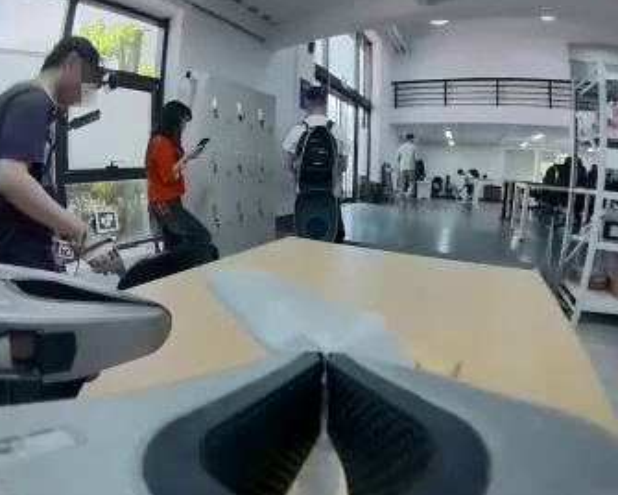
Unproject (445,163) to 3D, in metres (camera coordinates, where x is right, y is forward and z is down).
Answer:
(2.469, 4.540, -1.489)

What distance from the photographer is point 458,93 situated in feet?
12.714

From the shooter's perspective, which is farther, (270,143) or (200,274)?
(270,143)

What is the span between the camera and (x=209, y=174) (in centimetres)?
204.2

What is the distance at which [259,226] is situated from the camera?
264.5 cm

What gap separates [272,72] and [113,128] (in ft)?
6.246

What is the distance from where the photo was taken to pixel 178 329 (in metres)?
0.518

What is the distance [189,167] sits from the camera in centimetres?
212.3

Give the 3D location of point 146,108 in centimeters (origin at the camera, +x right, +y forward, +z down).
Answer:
(-147.6, 213.0, -120.8)

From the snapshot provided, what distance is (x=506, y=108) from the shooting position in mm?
3557

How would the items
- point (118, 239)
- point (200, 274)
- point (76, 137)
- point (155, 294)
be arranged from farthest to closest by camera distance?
point (118, 239) → point (76, 137) → point (200, 274) → point (155, 294)

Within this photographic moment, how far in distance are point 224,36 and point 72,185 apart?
6.392 feet

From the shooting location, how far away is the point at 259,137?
2402mm

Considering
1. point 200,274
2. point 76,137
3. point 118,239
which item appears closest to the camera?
point 200,274

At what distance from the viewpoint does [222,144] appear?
2.086 m

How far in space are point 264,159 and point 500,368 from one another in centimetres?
249.3

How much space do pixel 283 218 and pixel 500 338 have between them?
325.0 centimetres

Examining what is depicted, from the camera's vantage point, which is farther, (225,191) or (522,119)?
(522,119)

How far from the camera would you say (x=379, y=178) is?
4.916 m

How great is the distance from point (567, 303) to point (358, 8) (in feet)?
10.532

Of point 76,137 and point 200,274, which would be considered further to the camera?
point 76,137

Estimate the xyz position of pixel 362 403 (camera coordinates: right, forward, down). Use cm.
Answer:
(2.0, 9.9, 6.0)

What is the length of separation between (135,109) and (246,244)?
1.568 metres
